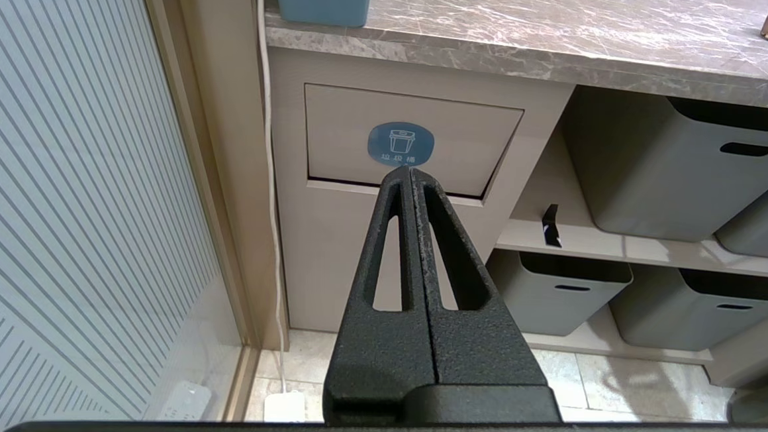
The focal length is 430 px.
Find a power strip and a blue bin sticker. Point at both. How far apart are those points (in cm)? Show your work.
Power strip: at (188, 401), depth ≈ 69.8 cm
Blue bin sticker: at (400, 146), depth ≈ 68.8 cm
Offset in the image plane ≈ 53.8 cm
Depth offset = 69.8 - 68.8 = 1.0 cm
Straight-line distance = sqrt(offset in the image plane^2 + depth offset^2) = sqrt(53.8^2 + 1.0^2) = 53.8 cm
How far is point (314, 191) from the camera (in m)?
0.77
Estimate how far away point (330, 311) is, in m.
1.10
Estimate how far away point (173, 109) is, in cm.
50.6
